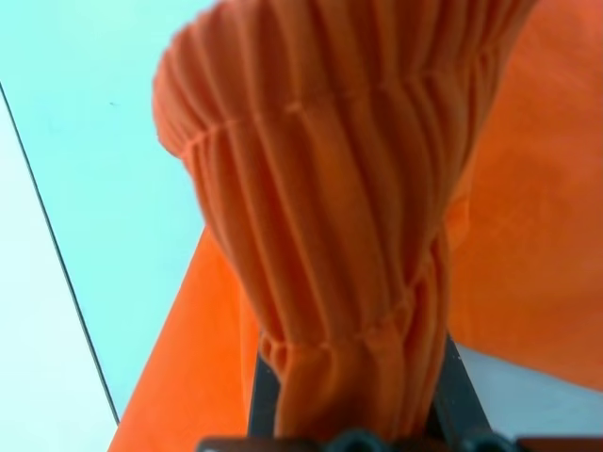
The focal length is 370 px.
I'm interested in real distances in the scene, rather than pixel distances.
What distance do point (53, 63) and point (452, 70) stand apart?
0.323 meters

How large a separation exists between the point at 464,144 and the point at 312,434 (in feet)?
0.186

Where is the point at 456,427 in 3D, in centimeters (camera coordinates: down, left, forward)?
(3.3, -2.6, 6.0)

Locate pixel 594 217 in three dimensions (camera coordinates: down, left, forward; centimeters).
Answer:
(-0.3, -12.1, 15.0)

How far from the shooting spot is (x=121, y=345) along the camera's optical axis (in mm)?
226

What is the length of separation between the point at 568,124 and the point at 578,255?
0.055 m

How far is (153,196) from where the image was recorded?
0.769 feet

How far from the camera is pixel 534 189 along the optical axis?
0.141 metres

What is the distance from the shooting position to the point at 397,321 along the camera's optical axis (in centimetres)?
6.2

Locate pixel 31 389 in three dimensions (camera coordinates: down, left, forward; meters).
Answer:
(0.110, 0.181, 0.245)

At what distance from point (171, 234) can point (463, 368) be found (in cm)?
19.2

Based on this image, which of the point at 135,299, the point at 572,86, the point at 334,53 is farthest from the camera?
the point at 135,299

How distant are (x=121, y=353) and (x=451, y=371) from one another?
21.4cm

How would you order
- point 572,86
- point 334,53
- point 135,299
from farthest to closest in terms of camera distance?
point 135,299, point 572,86, point 334,53

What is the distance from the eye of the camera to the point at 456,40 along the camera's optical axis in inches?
2.36

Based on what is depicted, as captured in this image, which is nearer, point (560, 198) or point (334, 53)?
point (334, 53)

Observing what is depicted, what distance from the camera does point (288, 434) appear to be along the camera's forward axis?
2.39 inches

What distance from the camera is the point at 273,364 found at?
6.4 centimetres

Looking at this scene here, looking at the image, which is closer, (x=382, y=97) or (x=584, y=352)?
(x=382, y=97)

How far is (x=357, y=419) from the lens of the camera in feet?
0.202

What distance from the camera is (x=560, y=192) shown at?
0.464 feet

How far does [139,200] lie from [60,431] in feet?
0.514
